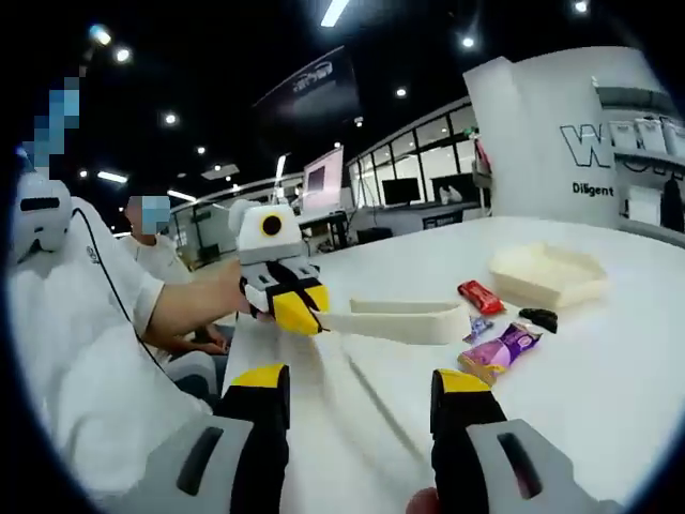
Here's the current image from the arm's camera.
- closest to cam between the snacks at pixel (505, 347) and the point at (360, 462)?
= point at (360, 462)
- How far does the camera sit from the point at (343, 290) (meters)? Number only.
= 0.403
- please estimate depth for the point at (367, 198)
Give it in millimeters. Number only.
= 5892
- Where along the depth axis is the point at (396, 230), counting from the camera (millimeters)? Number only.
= 2802
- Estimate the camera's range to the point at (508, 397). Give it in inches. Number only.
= 4.7
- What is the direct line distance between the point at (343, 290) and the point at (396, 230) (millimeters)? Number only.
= 2510
